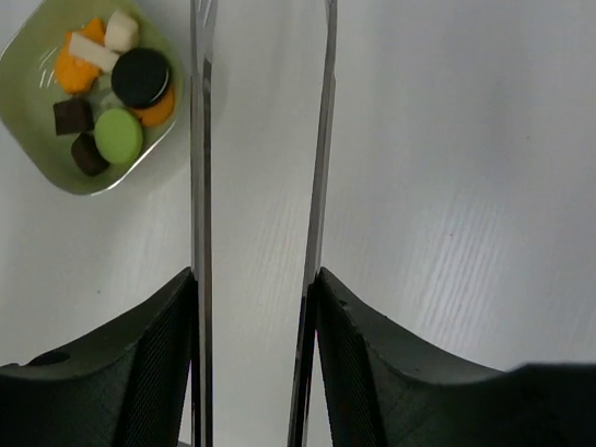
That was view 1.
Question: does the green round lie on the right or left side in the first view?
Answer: Left

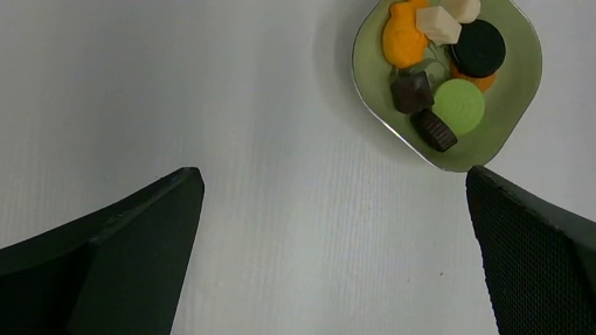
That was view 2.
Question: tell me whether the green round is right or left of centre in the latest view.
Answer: Right

